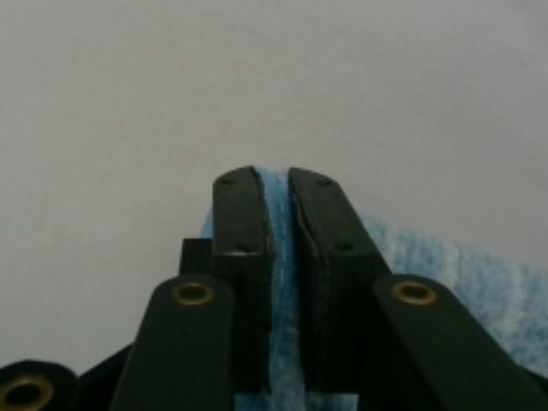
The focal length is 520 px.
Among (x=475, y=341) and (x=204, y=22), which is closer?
(x=475, y=341)

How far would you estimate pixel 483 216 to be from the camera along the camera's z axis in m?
0.156

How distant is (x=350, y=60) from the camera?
0.181m

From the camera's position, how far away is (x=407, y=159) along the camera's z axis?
163 mm

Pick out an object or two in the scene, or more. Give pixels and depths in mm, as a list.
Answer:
- blue cloth [483,289]: 119 mm

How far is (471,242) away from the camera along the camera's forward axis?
15.2cm

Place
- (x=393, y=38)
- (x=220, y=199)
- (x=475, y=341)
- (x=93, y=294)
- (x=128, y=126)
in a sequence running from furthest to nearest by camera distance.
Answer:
(x=393, y=38) > (x=128, y=126) > (x=93, y=294) > (x=220, y=199) > (x=475, y=341)

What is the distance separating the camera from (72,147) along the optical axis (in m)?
0.159

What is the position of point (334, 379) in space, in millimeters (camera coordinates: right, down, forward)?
(9, 27, 81)

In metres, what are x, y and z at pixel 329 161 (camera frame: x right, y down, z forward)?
(0.017, -0.014, 0.162)

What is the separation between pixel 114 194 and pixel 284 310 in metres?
0.082

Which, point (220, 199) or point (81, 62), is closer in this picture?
point (220, 199)

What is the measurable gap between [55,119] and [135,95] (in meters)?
0.028

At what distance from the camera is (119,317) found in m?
0.136

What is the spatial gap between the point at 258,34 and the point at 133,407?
15.8 centimetres

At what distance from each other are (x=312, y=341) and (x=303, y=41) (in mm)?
130

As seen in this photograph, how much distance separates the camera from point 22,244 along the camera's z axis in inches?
5.66

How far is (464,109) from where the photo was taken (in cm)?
17.3
